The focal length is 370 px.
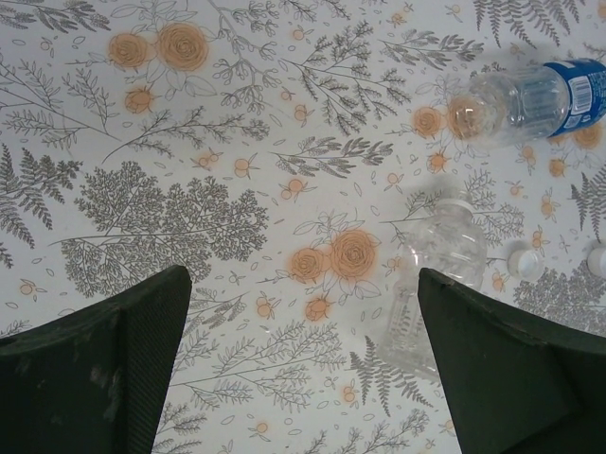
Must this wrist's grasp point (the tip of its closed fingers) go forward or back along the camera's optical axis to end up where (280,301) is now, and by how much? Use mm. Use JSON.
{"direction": "forward", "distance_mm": 162}

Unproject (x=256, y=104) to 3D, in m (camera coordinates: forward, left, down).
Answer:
(0.308, 0.036, -0.103)

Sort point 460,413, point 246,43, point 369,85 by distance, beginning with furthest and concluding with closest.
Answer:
point 369,85
point 246,43
point 460,413

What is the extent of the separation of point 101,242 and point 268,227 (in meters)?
0.129

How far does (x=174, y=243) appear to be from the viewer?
29.3 centimetres

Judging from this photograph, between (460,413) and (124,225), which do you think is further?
(124,225)

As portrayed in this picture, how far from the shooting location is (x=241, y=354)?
0.304 m

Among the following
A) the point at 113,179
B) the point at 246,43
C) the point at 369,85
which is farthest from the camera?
the point at 369,85

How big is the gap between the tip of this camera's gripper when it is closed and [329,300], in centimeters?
17.9

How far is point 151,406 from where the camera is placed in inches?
4.48

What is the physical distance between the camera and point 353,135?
32.8 cm

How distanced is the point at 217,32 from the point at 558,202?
0.368 m

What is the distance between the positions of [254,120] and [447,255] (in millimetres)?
213

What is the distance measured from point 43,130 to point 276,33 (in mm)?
199

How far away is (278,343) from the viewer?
1.019ft

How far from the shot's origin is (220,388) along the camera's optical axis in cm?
30.0

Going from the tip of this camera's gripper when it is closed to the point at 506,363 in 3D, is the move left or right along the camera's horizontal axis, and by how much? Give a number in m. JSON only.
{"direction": "right", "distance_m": 0.045}

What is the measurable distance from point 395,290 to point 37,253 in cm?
29.0

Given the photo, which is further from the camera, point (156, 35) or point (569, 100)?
point (569, 100)

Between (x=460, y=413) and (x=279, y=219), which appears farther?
(x=279, y=219)

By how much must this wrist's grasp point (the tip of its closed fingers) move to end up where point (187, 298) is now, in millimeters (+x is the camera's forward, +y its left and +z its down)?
(-1, 46, 10)

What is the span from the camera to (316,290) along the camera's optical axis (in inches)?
12.54

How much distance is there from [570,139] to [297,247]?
31.1cm

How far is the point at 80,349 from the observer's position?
0.261 ft

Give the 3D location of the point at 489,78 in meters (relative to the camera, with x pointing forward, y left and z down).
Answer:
(0.357, -0.184, -0.145)

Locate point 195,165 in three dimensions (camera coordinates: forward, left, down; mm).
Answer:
(297, 83, -50)

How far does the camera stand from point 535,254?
362 millimetres
